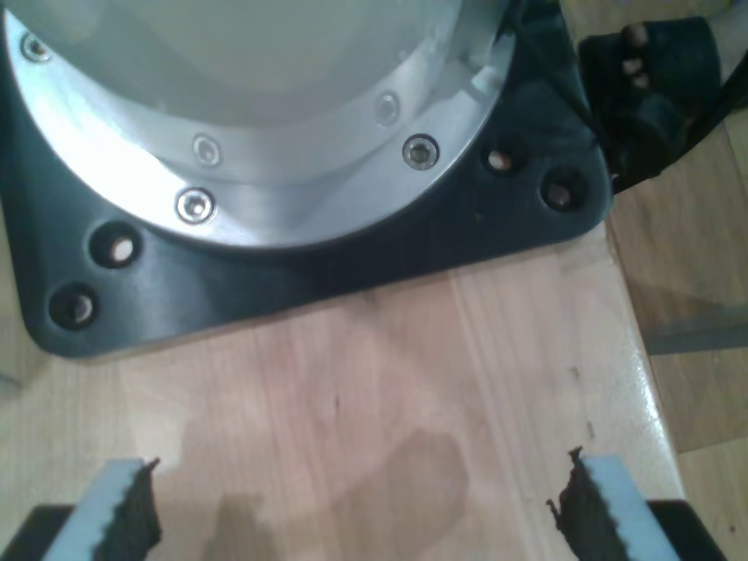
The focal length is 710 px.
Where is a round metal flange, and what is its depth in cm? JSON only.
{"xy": [312, 181], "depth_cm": 16.5}
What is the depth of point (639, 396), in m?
0.177
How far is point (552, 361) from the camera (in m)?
0.178
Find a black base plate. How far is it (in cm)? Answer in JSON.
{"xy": [182, 286], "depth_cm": 17.4}
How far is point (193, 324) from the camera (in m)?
0.173
